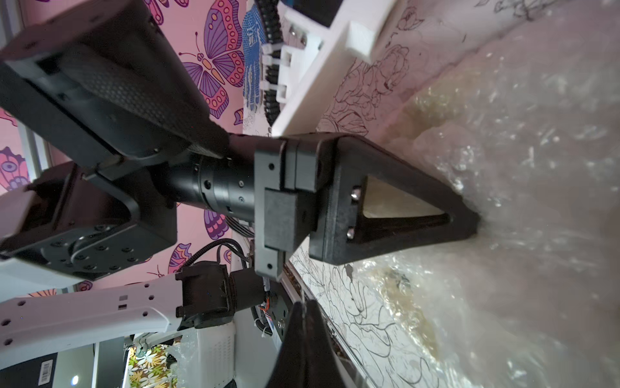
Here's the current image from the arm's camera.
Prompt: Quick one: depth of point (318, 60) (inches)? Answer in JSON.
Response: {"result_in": 4.0}

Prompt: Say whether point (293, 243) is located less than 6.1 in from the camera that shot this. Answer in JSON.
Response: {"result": true}

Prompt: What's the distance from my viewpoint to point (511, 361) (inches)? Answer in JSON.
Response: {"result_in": 3.6}

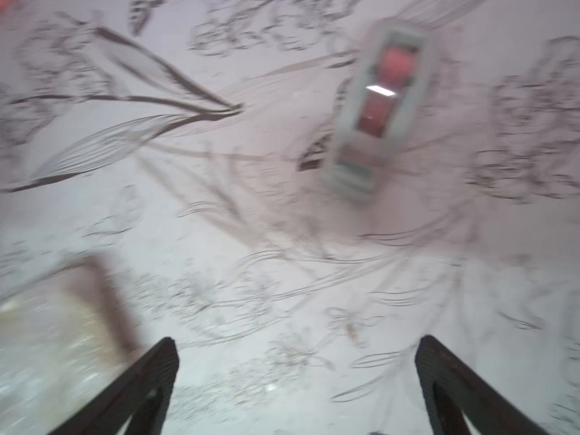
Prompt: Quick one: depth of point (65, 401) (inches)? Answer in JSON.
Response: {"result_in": 8.4}

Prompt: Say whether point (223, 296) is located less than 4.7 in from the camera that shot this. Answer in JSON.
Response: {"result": false}

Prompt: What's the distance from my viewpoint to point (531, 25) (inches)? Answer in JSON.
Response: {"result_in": 7.9}

